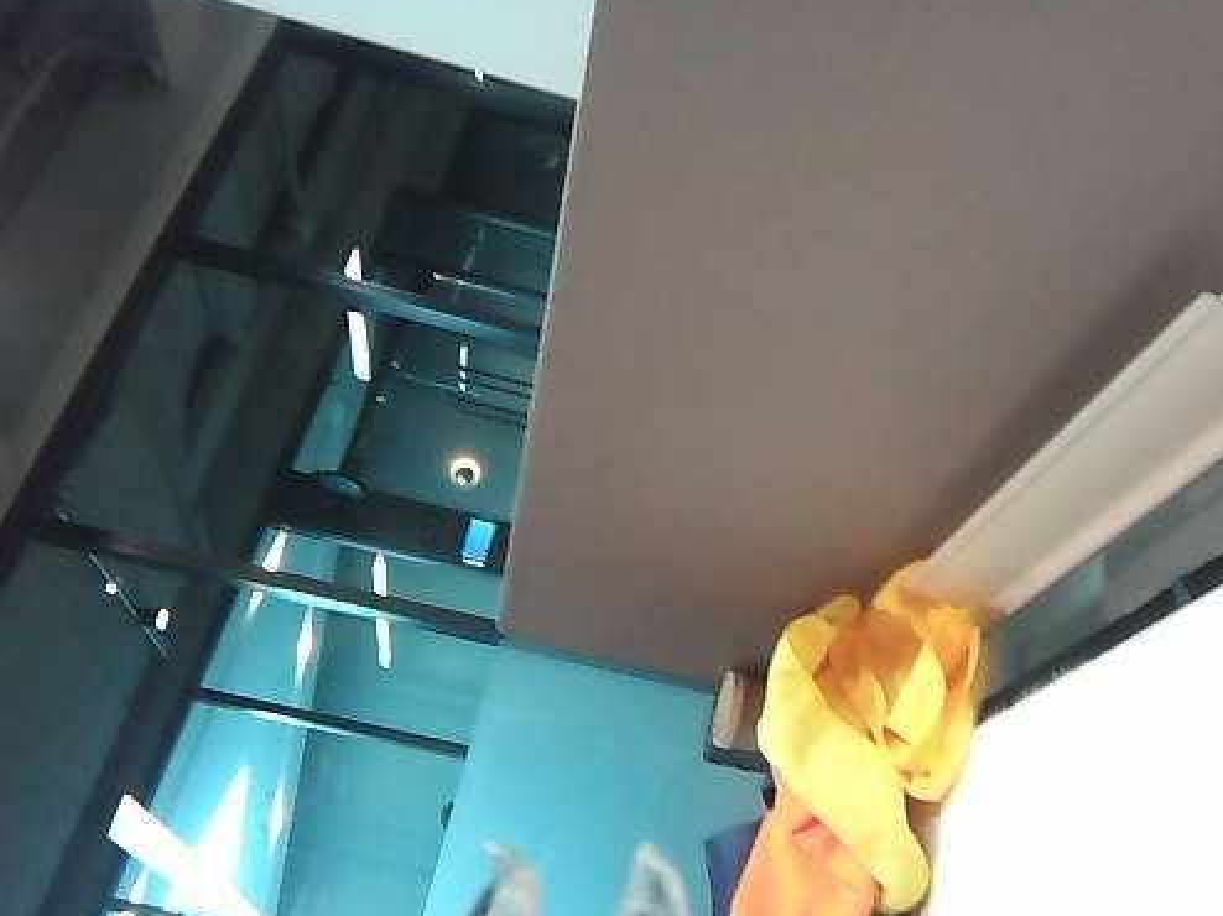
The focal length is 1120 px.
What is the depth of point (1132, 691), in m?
0.58
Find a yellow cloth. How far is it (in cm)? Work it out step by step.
Location: (875, 689)
Edge pixels: (839, 838), (901, 570)
Size in the image = sqrt((901 - 839)^2 + (838 - 570)^2) = 275 px
Actual size ≈ 19.4 cm
Depth = focal length * actual size / size in the image = 1120 * 19.4 / 275 = 79.0 cm
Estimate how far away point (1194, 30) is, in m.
0.43
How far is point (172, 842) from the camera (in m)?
4.82
